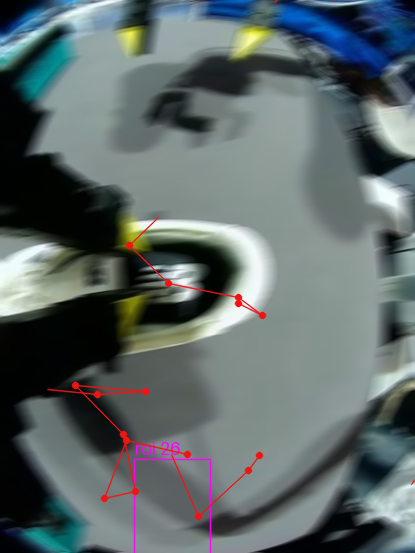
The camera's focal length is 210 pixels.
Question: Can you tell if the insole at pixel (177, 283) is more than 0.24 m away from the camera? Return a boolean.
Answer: False

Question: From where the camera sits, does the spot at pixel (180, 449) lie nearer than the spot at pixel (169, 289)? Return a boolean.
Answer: False

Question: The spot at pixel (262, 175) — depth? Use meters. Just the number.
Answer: 0.224

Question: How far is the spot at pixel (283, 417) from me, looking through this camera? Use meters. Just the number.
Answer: 0.205

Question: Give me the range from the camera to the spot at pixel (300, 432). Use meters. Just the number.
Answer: 0.205

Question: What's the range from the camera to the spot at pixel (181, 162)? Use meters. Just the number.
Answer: 0.212

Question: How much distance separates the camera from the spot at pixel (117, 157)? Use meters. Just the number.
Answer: 0.203

